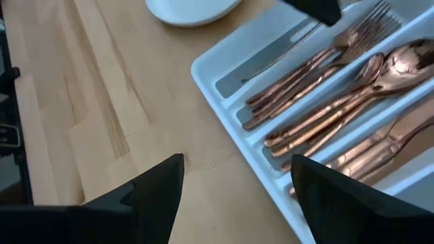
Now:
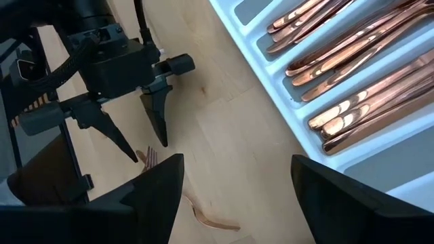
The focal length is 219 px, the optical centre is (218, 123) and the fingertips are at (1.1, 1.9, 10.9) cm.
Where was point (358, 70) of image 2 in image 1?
[326, 144]
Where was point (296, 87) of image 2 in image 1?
[274, 158]
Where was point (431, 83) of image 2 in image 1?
[389, 154]
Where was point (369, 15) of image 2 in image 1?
[330, 98]
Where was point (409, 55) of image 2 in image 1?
[366, 131]
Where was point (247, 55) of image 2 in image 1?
[227, 125]
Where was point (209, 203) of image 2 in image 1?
out of view
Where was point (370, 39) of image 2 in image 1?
[338, 114]
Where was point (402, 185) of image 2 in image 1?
out of view
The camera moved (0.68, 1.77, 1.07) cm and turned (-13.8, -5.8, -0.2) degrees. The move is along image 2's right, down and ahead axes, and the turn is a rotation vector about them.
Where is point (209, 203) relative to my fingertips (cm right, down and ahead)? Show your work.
In image 1: out of view, so can't triangulate
Estimated depth ~ 27.7 cm
Right of the camera = (x - centre x) * depth / focal length = (209 - 218) * 27.7 / 219 = -1.1 cm
Down from the camera = (y - centre y) * depth / focal length = (203 - 123) * 27.7 / 219 = 10.1 cm
From the fingertips = (right, down, depth) - fingertips = (-1.1, 10.1, 27.7) - (1.1, 1.9, 10.9) = (-2.2, 8.2, 16.8) cm
Would the fingertips close on that exact spot? no
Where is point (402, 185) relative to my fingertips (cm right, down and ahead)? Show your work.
In image 1: out of view, so can't triangulate
Estimated depth ~ 19.6 cm
Right of the camera ~ 16.7 cm
Down from the camera ~ 5.6 cm
From the fingertips = (right, down, depth) - fingertips = (16.7, 5.6, 19.6) - (1.1, 1.9, 10.9) = (15.6, 3.7, 8.7) cm
Would the fingertips close on that exact spot? no
